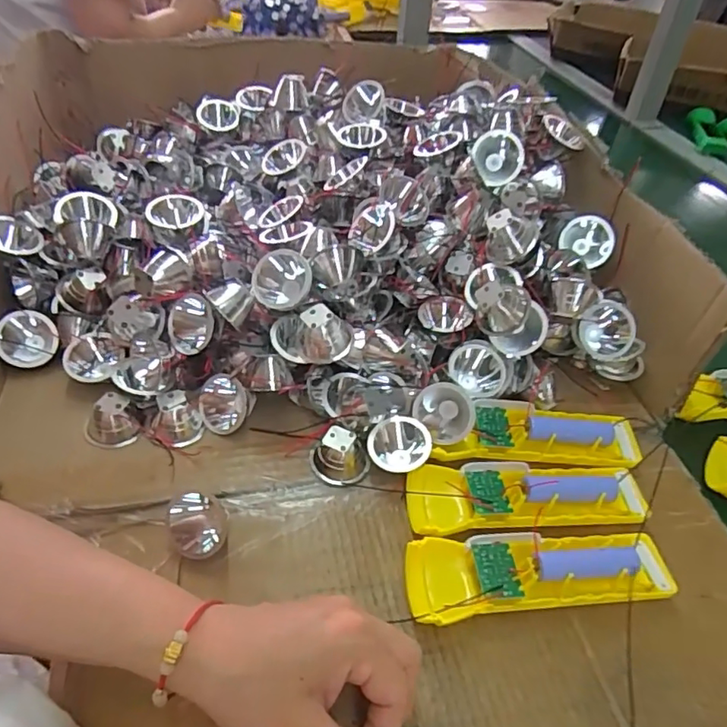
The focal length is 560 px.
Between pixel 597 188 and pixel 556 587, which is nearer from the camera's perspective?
pixel 556 587

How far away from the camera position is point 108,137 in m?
0.584

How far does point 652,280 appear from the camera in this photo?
0.437m

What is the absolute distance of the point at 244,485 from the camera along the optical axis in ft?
1.256

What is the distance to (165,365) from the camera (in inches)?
15.72

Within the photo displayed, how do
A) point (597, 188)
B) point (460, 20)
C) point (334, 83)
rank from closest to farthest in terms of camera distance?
1. point (597, 188)
2. point (334, 83)
3. point (460, 20)

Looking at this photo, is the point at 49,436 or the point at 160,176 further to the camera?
the point at 160,176

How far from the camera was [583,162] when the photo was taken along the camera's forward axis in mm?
490

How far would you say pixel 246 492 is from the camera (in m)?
0.380

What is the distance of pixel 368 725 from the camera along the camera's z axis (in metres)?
0.251

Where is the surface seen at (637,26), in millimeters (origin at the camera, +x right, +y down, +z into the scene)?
(449, -545, 975)

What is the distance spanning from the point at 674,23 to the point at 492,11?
524 mm

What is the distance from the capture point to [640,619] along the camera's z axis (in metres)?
0.329

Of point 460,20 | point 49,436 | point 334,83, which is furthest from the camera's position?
point 460,20

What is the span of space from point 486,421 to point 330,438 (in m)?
0.114

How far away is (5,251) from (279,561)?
0.299m

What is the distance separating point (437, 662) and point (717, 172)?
0.821 meters

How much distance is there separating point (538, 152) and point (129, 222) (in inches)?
13.56

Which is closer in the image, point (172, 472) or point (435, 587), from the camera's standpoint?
point (435, 587)

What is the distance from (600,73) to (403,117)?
2.346 feet

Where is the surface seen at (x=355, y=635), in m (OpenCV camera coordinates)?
(-0.003, 0.122, 0.242)

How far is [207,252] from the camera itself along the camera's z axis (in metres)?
0.409

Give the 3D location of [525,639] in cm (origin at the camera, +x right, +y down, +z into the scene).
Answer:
(9.5, 16.3, 32.0)
